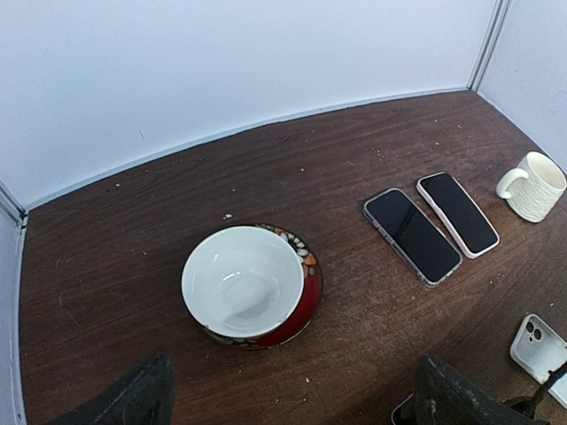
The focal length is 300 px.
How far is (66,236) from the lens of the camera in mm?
380

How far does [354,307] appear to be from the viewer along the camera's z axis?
0.332 metres

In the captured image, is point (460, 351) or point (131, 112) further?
point (131, 112)

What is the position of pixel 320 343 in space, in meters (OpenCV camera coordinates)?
(0.032, 0.133, 0.307)

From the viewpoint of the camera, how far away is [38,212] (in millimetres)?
408

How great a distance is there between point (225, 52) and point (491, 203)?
0.512 meters

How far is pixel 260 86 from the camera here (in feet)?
1.631

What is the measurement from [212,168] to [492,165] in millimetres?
528

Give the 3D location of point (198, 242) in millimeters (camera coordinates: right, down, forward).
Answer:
(-122, 27, 381)

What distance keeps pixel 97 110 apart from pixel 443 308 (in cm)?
58.6

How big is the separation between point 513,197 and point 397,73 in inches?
14.71

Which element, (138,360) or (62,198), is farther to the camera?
(62,198)

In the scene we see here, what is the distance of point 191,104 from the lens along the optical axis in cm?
46.8

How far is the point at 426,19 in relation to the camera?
504 millimetres

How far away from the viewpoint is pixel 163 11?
331 millimetres

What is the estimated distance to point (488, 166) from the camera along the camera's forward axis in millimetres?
490

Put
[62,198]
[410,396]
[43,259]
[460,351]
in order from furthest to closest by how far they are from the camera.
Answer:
[62,198] → [43,259] → [460,351] → [410,396]

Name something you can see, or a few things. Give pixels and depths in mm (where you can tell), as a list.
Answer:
- white bowl [244,279]: 319 mm
- red patterned plate [306,293]
- cream mug [533,189]: 373 mm
- clear case [412,234]
- white-rimmed case [458,213]: 402 mm
